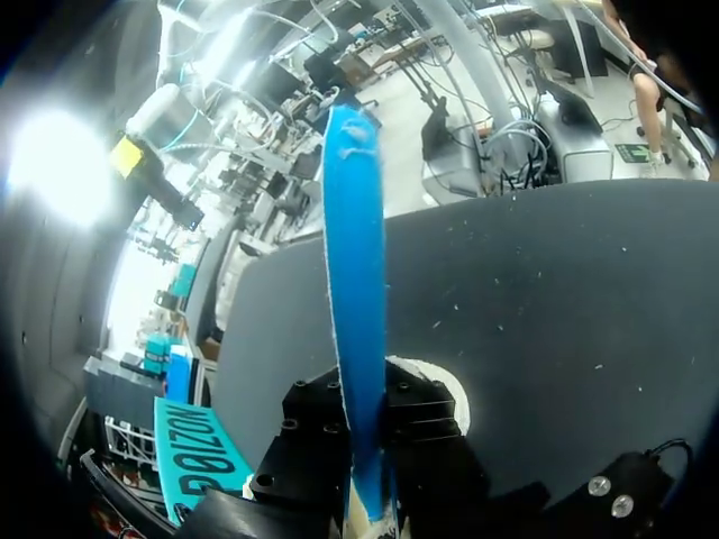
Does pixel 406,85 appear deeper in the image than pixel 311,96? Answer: Yes.
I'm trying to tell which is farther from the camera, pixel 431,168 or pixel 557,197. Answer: pixel 431,168
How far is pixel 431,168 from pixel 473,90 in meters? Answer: 1.37
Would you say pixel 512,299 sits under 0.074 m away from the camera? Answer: No.
